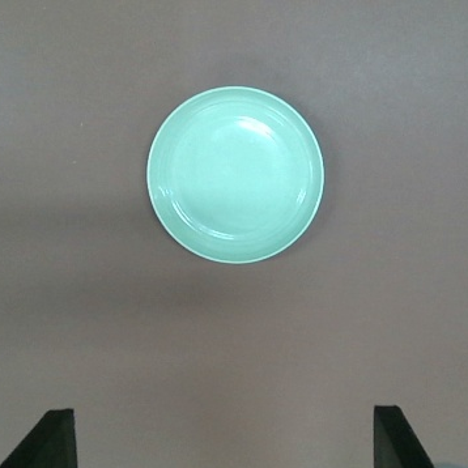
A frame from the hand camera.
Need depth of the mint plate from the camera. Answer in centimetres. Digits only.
58.7

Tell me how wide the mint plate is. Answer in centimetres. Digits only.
19.9

